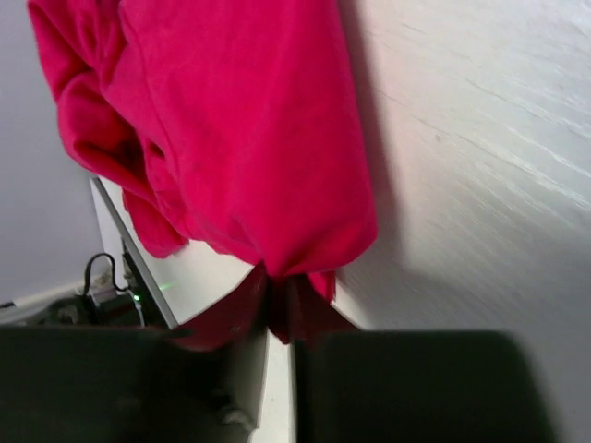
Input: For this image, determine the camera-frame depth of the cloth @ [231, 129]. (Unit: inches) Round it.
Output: About 6 in
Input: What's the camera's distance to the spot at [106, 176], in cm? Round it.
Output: About 29 cm
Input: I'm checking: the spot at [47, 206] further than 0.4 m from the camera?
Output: Yes
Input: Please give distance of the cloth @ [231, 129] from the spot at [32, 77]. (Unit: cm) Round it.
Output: About 59 cm
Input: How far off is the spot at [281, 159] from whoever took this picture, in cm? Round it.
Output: About 13 cm
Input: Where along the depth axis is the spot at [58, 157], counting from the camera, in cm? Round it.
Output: About 66 cm
